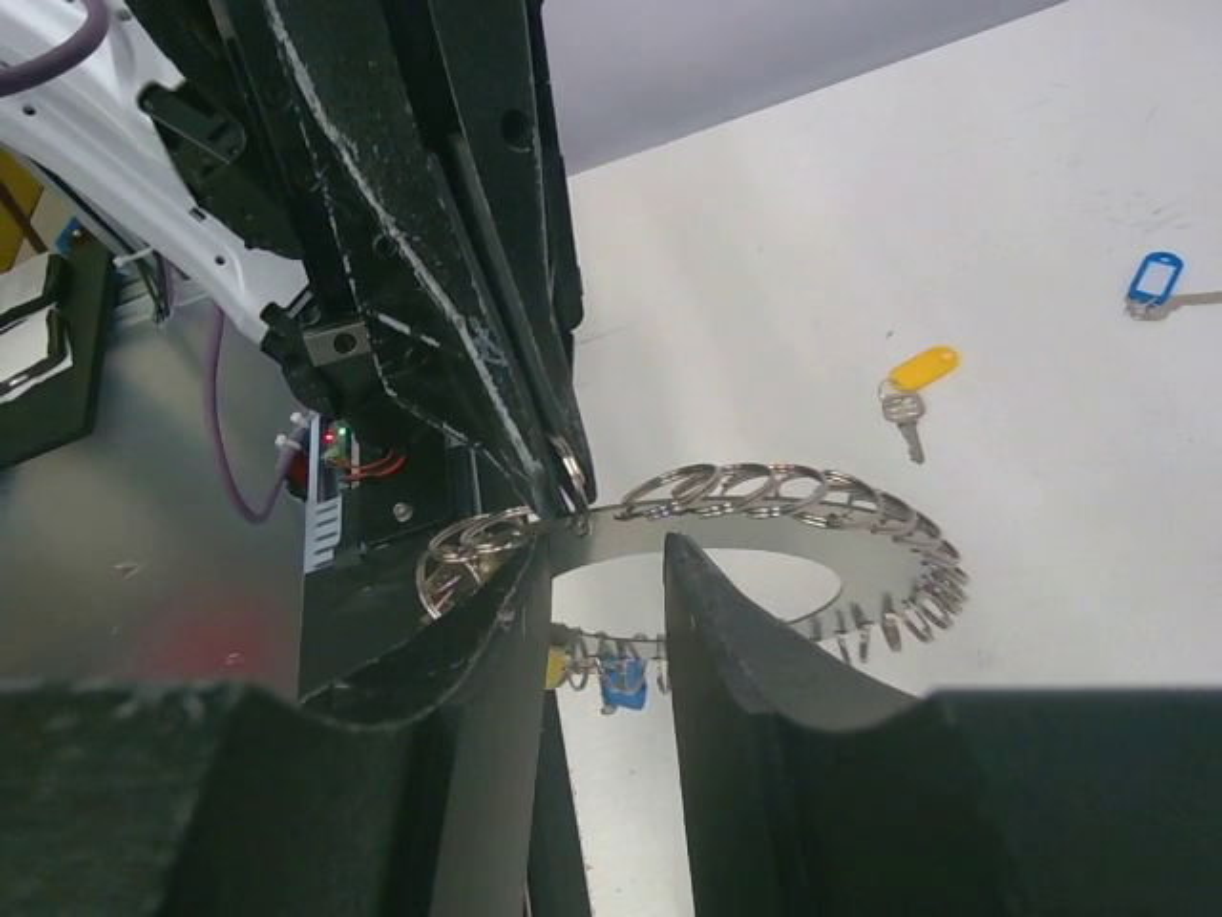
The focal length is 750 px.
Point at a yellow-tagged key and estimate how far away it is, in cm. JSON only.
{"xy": [927, 367], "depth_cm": 48.4}
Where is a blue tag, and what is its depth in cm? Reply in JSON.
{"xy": [1156, 277], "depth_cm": 47.5}
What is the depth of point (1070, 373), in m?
0.46
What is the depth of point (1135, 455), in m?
0.42
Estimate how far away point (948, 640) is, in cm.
39.4
